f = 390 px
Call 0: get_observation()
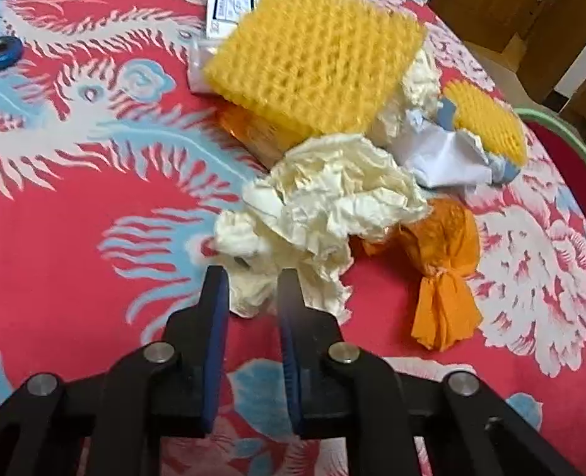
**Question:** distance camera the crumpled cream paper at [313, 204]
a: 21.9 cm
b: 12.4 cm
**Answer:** b

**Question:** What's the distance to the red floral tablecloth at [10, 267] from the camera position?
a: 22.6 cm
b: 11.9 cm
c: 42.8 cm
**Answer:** b

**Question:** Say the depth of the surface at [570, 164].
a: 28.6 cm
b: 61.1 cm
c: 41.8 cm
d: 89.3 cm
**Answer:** c

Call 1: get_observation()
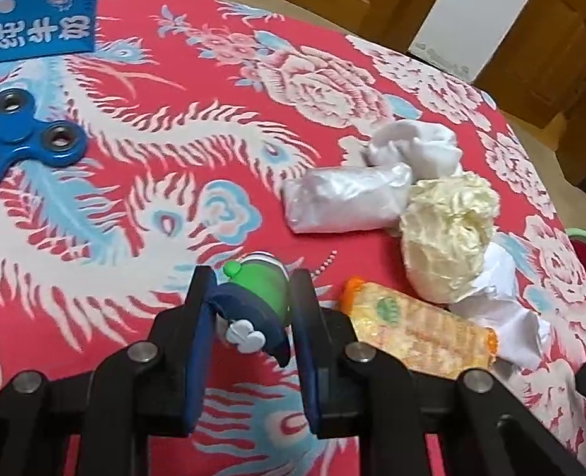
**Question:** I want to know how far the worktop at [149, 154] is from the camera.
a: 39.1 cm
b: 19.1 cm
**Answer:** b

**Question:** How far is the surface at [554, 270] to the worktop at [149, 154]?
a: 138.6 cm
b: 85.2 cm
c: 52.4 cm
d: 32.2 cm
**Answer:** d

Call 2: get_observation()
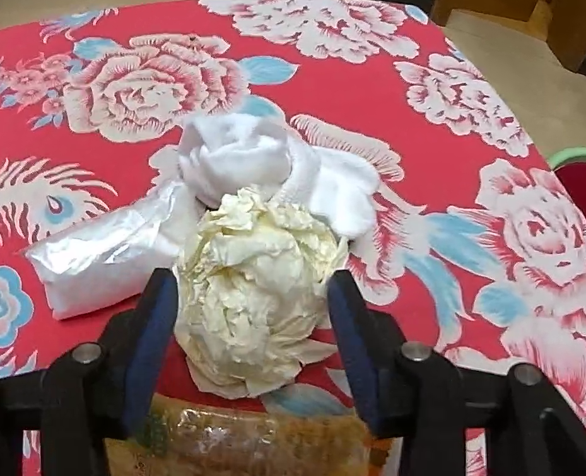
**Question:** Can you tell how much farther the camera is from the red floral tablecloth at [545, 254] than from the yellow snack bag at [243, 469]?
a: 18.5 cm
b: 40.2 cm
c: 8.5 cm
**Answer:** c

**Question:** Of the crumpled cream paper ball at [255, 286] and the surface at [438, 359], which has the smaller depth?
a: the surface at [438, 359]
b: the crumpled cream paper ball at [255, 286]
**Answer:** a

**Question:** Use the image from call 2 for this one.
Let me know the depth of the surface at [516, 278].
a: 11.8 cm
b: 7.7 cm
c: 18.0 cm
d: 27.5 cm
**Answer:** c

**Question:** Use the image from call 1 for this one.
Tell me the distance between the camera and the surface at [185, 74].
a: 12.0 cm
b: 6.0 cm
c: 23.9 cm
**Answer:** c

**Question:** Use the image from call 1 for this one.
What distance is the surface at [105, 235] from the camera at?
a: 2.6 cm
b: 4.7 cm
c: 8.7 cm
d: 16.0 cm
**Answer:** d

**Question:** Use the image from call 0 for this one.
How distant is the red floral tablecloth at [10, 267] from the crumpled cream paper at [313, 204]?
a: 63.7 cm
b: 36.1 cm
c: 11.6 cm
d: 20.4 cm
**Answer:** c

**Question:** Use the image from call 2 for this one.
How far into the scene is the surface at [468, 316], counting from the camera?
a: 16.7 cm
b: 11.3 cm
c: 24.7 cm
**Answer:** a

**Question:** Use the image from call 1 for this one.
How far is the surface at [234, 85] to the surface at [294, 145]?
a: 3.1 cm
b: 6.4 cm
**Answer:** b

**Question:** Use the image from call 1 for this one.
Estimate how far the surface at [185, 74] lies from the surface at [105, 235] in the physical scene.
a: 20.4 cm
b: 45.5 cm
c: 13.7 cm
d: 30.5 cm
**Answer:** c

